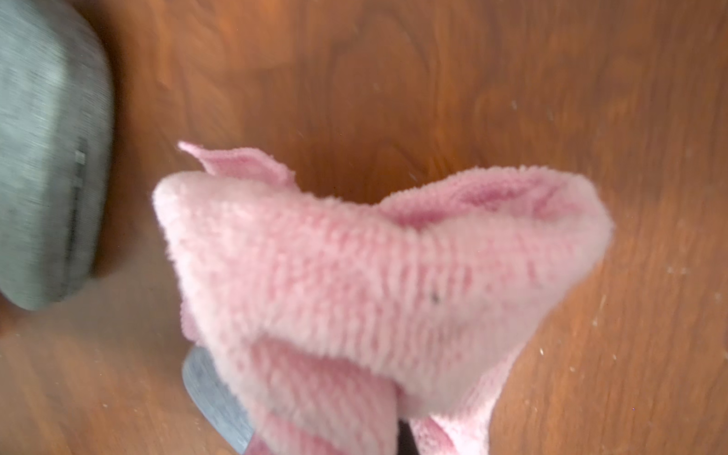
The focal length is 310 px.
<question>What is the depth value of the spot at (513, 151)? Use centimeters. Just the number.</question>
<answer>11.0</answer>
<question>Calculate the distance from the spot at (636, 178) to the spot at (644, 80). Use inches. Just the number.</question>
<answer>1.2</answer>
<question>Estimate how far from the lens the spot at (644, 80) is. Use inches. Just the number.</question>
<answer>3.7</answer>
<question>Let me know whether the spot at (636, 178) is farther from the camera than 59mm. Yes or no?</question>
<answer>Yes</answer>
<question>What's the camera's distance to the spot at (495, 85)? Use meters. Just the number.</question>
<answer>0.105</answer>
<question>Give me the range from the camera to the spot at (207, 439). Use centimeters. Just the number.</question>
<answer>22.4</answer>
